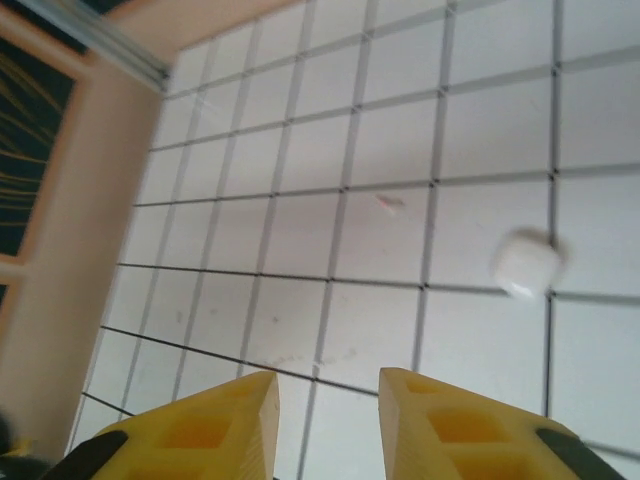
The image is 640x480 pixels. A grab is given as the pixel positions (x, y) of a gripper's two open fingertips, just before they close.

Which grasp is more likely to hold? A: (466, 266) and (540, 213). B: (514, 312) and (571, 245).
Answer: B

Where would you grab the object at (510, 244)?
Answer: [[501, 300], [551, 235]]

